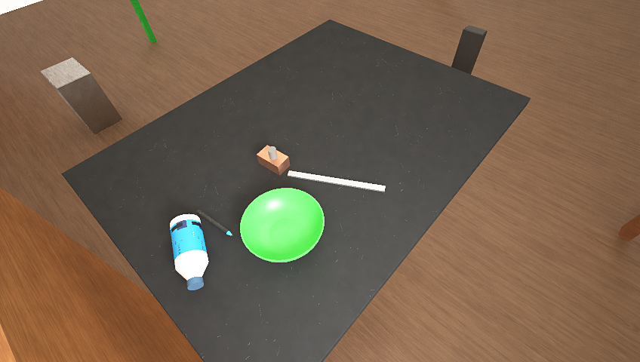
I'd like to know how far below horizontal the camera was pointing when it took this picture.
Approx. 52 deg
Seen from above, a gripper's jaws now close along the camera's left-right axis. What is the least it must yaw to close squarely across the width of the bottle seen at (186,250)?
Approx. 19 deg
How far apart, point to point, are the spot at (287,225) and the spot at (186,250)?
Approx. 21.6 cm
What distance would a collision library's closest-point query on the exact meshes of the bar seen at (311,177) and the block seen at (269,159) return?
Approx. 1.2 cm
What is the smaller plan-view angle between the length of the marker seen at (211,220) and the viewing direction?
Approx. 52 deg
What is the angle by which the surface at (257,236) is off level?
Approx. 35 deg
